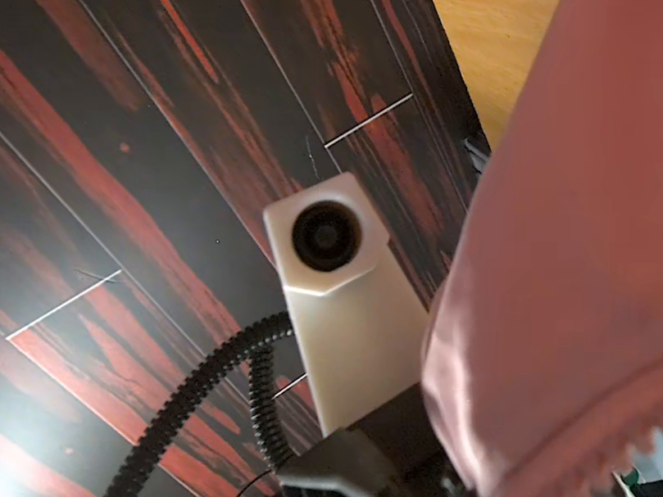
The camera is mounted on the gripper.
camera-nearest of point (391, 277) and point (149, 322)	Point (391, 277).
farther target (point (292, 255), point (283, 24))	Point (283, 24).
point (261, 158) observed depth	61 centimeters.
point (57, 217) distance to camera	60 centimeters.
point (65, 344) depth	65 centimeters.
